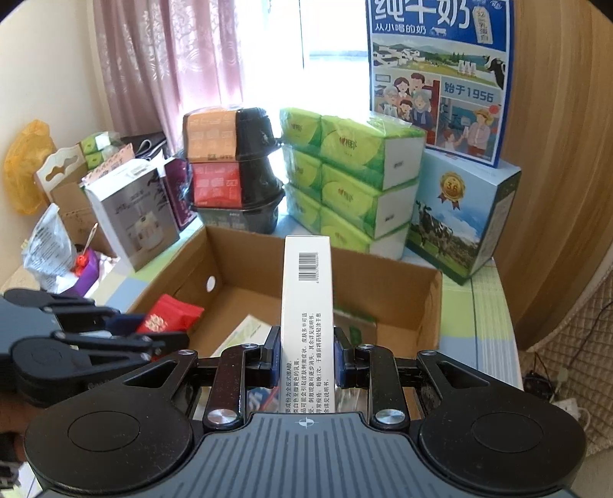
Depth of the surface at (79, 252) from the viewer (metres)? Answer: Roughly 0.973 metres from the viewpoint.
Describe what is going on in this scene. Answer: A black gripper holds a narrow white box with printed text above an open cardboard box on a table. Around the box are stacked packets, plastic containers and other cartons, with another robot arm reaching in from the left. A bright window and curtains are in the background.
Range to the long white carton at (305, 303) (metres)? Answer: Maybe 0.129 metres.
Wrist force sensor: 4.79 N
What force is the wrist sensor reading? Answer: 4.79 N
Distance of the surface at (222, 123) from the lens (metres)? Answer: Roughly 0.426 metres.
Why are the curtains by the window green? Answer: The curtains by the window are actually pink, not green.
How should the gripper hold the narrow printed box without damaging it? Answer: Grip its sides gently, without crushing it.
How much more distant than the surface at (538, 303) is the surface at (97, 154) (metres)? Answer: Around 0.394 metres deeper.
